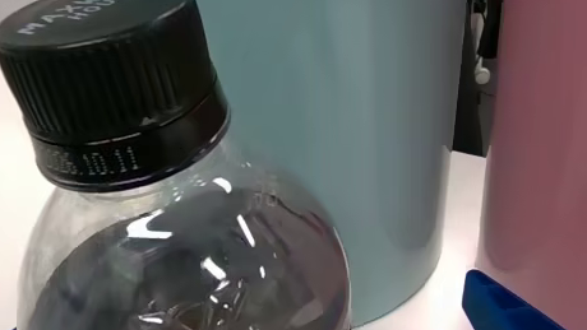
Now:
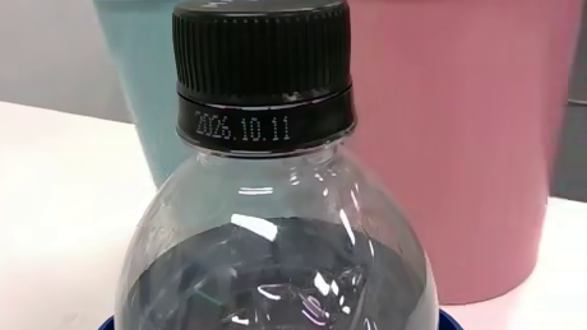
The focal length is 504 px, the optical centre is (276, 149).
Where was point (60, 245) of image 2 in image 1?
[8, 274]
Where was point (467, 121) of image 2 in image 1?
out of view
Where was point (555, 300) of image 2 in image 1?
out of view
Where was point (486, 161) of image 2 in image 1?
out of view
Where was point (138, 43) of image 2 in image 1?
out of view
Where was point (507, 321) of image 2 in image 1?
out of view
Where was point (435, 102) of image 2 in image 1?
out of view
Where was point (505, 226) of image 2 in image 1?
out of view
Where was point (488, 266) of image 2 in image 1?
out of view
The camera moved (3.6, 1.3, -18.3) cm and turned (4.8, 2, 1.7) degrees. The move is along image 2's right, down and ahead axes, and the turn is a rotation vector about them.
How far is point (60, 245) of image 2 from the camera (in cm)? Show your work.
Match in image 1: (8, 274)
Lens distortion: small
Without the rotation = (8, 274) rotated by (-4.8, -2, -1.7) degrees = (-18, 331)
Shift in y = 331 - 245 = 86 px
Pixels from centre = 331 - 149 = 182 px
Depth = (focal length × move down - pixels from centre × move ahead) / shift = (504 × 1.3 - 182 × (-18.3)) / 86 = (655.2 - (-3330.6)) / 86 = 3985.8 / 86 = 46.3 cm
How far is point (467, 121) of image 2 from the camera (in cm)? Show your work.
Match in image 1: out of view, so can't triangulate
Estimated depth ≈ 26.8 cm
